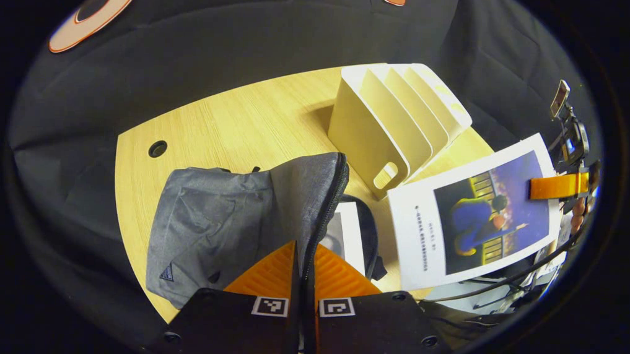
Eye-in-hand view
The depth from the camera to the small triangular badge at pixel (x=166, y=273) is 21.2 cm.
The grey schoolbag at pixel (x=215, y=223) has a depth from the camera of 28.0 cm.
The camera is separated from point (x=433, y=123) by 36.7 cm.
